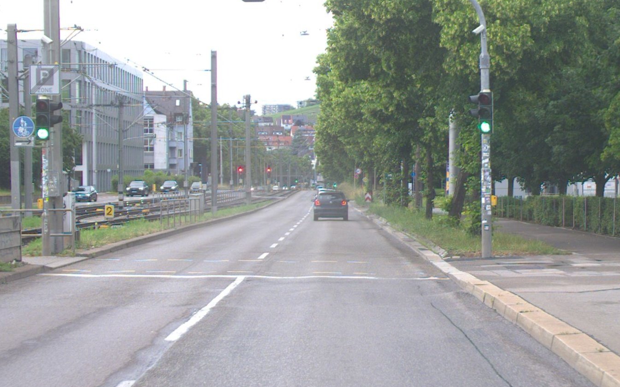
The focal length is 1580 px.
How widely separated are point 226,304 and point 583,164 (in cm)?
3861

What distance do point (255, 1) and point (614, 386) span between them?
2050cm

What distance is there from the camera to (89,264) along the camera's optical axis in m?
28.7

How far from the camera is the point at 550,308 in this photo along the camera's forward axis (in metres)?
16.7

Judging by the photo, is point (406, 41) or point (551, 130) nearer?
point (406, 41)

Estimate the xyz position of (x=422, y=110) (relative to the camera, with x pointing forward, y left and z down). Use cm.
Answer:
(5890, -418, -309)

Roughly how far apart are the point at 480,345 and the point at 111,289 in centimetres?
891

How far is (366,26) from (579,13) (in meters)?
5.38

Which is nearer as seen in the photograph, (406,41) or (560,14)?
(560,14)

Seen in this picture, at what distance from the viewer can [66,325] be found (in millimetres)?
16725

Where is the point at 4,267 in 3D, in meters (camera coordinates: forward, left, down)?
(23.95, 4.60, 1.11)

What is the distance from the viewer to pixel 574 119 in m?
50.6

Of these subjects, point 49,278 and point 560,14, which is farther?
point 560,14

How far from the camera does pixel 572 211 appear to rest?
2384 inches

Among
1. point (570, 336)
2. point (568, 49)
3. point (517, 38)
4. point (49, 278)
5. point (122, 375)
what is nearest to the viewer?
point (122, 375)

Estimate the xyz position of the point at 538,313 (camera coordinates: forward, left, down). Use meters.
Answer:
(16.17, -2.34, 1.23)

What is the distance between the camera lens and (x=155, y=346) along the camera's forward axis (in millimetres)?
13979

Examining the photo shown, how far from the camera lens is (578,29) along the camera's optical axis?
36.7m

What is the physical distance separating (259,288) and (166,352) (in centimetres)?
907

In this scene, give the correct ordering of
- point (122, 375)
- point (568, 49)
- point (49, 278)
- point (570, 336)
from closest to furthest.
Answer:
point (122, 375)
point (570, 336)
point (49, 278)
point (568, 49)

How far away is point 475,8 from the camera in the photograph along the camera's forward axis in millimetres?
35211

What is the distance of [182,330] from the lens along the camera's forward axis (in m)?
15.9

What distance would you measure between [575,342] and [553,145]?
149 feet
